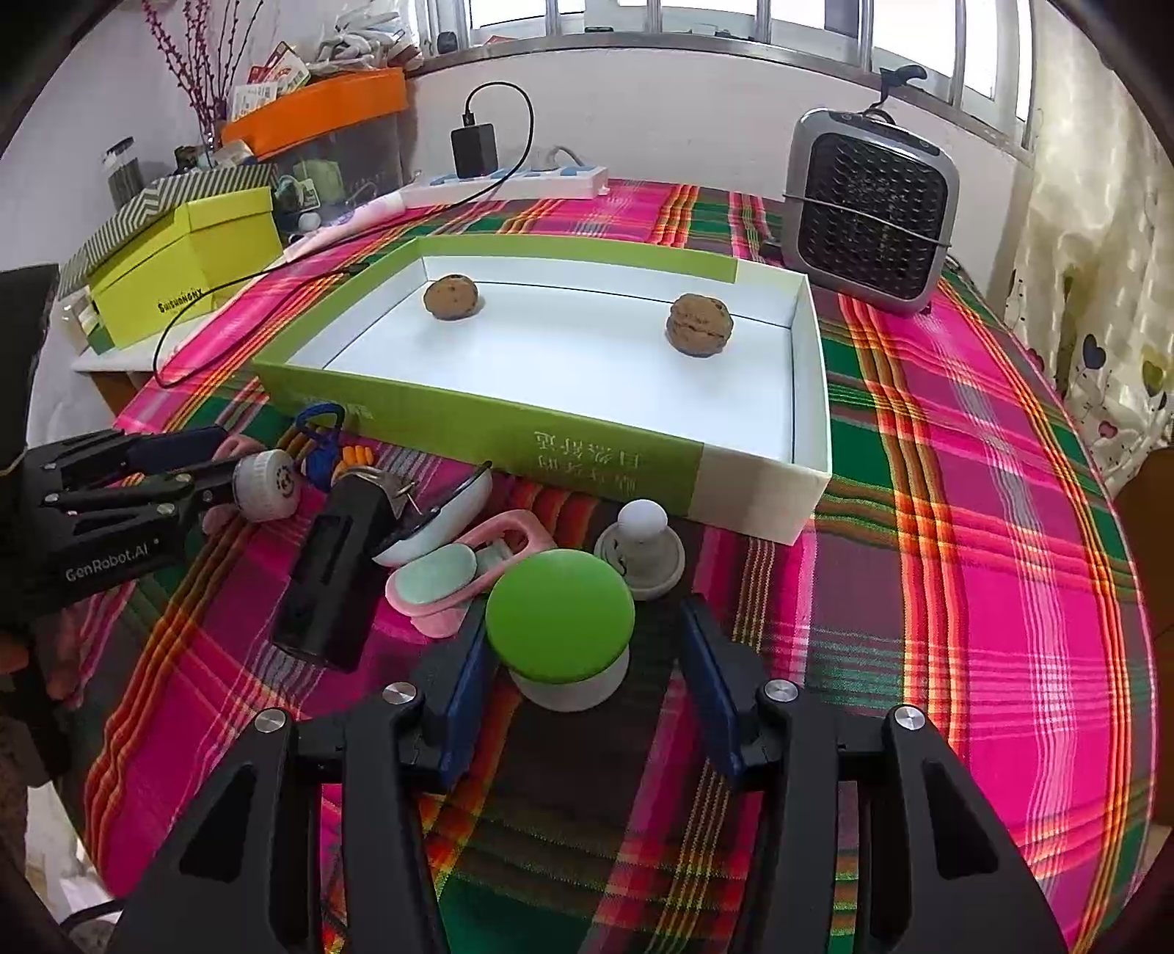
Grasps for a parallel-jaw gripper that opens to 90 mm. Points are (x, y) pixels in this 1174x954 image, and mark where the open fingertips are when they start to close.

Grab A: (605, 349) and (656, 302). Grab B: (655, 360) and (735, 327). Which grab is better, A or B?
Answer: B

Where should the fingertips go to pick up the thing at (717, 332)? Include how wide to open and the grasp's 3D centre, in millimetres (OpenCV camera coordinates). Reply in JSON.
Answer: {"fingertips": [[649, 329], [748, 353]], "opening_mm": 49, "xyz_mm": [54, -72, 202]}

